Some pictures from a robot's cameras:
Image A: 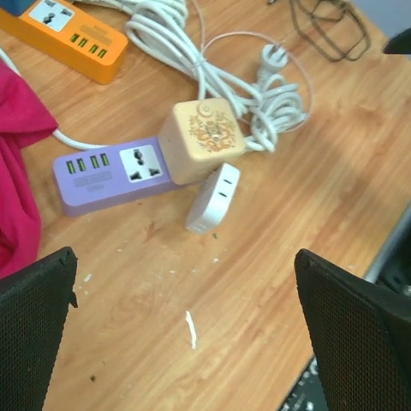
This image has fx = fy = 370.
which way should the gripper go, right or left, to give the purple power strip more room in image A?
Right.
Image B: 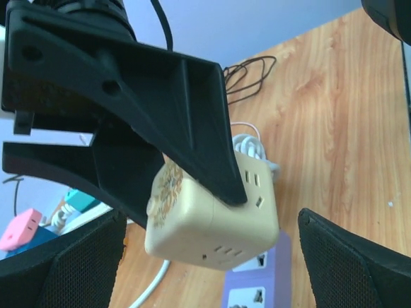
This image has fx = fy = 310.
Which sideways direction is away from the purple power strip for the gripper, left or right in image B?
Left.
